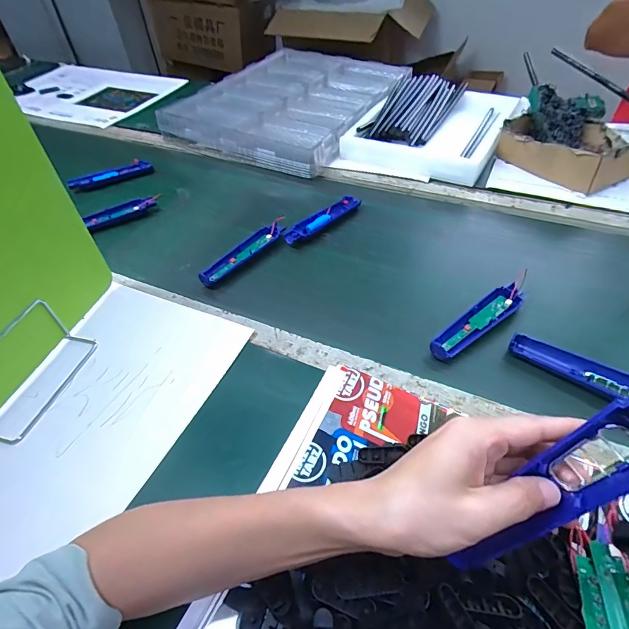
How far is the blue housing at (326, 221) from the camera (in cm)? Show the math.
Edges: (285, 241), (360, 199)
Real span ≈ 15.3 cm
Span in pixels = √((360 - 285)² + (241 - 199)²) = 86 px
Focal length ≈ 390 px
Depth = focal length · real span / span in pixels = 390 · 15.3 / 86 = 69.4 cm
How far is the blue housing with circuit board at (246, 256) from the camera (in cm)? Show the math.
Edges: (199, 279), (284, 217)
Real span ≈ 17.4 cm
Span in pixels = √((284 - 199)² + (279 - 217)²) = 105 px
Depth = focal length · real span / span in pixels = 390 · 17.4 / 105 = 64.6 cm
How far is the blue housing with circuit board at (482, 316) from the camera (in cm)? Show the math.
Edges: (432, 355), (519, 289)
Real span ≈ 14.5 cm
Span in pixels = √((519 - 432)² + (355 - 289)²) = 109 px
Depth = focal length · real span / span in pixels = 390 · 14.5 / 109 = 51.9 cm
